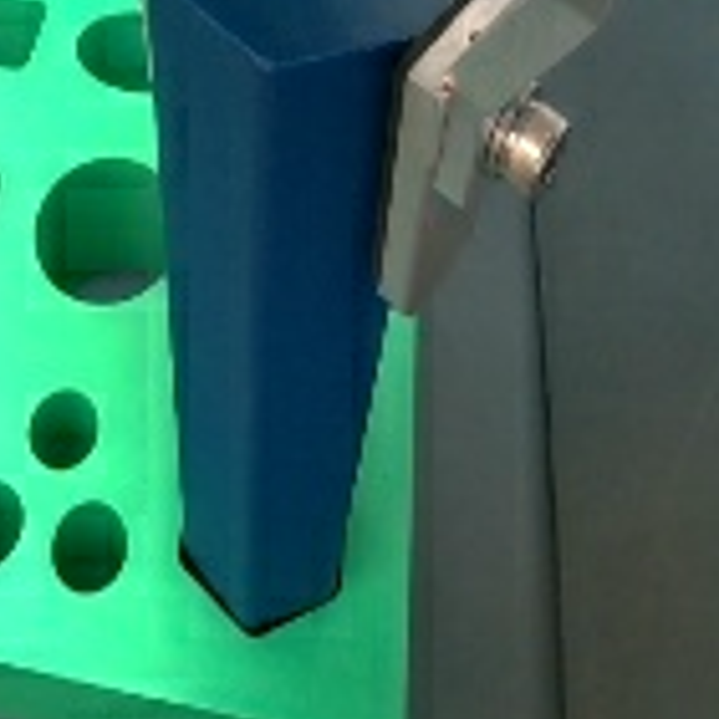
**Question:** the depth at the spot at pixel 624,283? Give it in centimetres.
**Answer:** 32.3

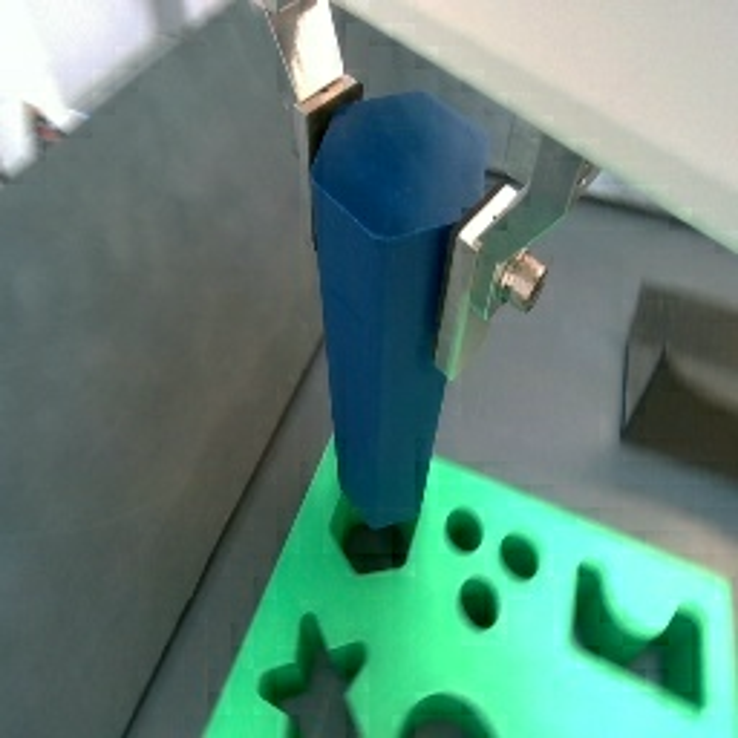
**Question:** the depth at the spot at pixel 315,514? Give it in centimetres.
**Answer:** 27.3

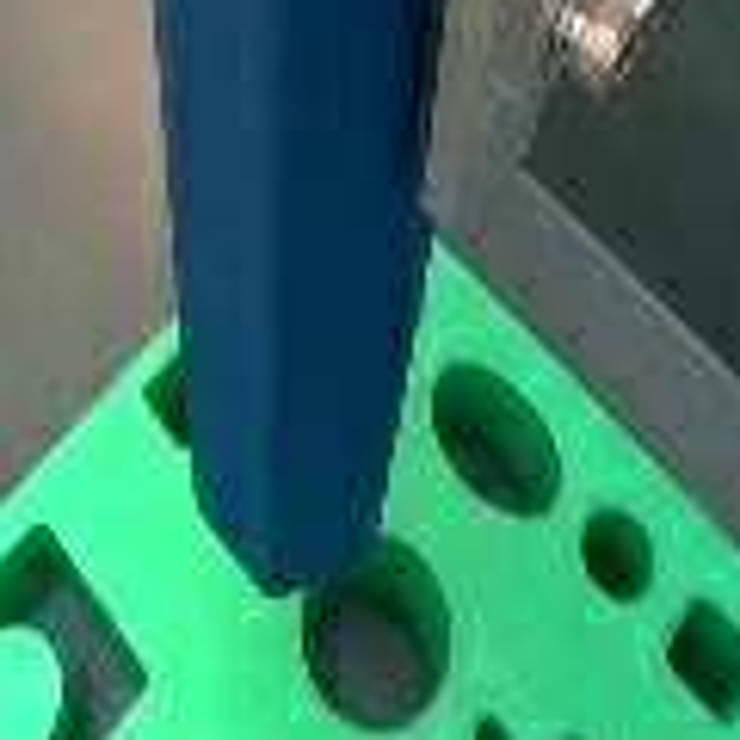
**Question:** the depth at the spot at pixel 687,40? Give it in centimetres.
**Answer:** 39.1

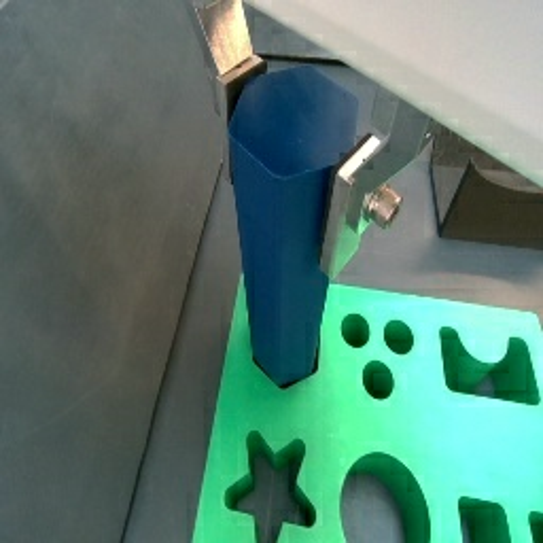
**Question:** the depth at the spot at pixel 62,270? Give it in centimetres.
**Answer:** 24.0

